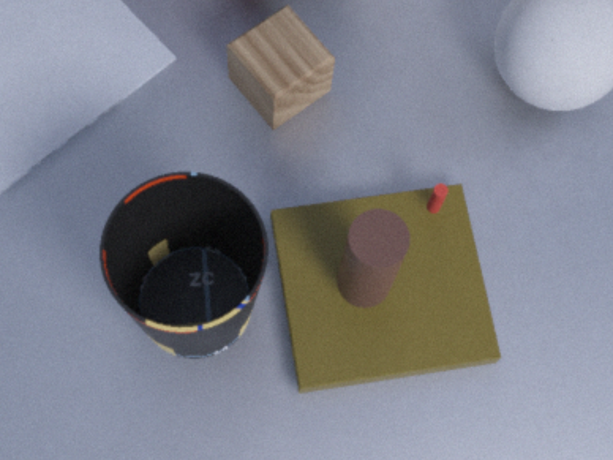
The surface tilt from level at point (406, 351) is 0 degrees.
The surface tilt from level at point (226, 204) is 85 degrees.
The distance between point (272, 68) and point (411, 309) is 4.5 in.
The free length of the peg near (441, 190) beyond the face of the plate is 0.8 in.
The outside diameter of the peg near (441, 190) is 0.2 in.
